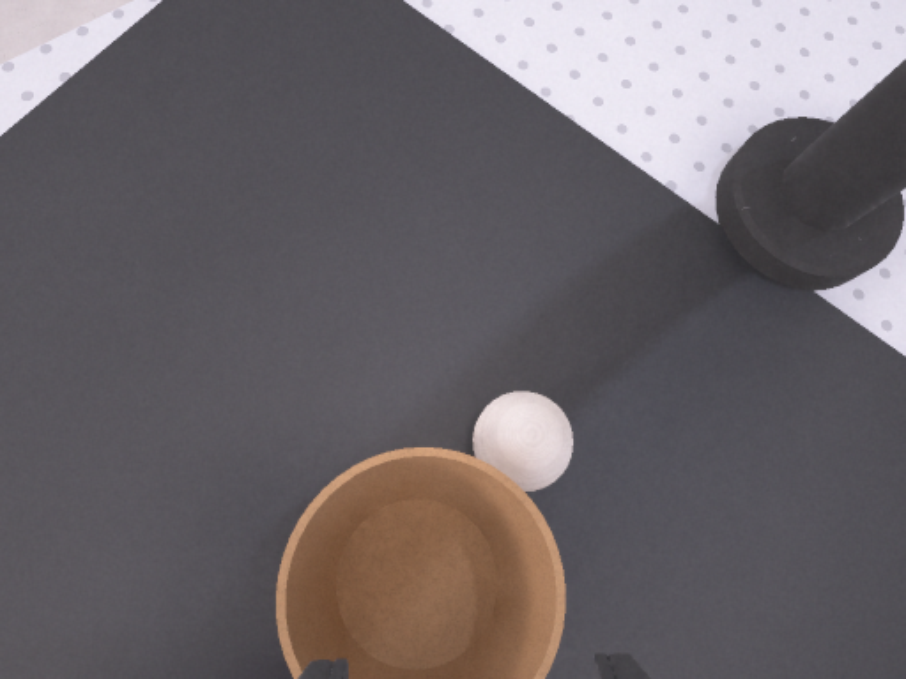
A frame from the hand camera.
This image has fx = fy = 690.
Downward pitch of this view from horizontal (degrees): 73°
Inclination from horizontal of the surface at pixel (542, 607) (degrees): 85°
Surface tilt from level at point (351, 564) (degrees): 0°
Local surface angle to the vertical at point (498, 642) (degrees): 15°
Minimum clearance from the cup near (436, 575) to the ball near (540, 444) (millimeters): 9 mm
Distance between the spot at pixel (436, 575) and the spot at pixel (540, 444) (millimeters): 73 mm
